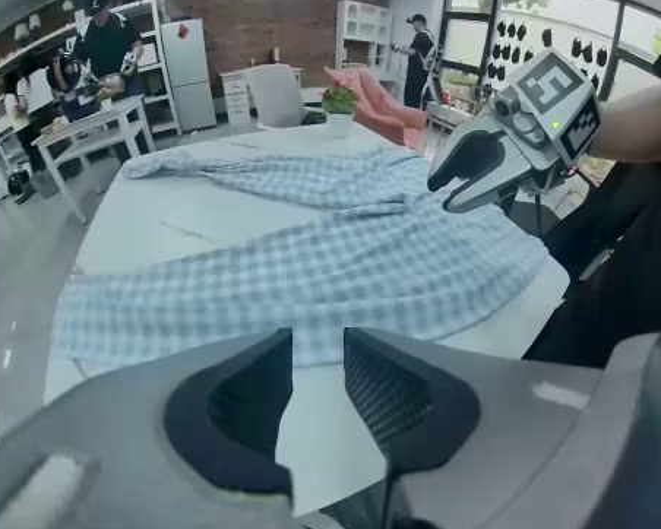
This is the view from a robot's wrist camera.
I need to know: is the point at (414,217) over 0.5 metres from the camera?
nope

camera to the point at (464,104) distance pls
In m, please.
approx. 2.56 metres

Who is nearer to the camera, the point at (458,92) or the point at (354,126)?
the point at (354,126)

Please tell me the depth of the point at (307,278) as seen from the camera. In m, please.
approx. 0.24 metres

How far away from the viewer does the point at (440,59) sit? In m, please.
approx. 2.54 metres

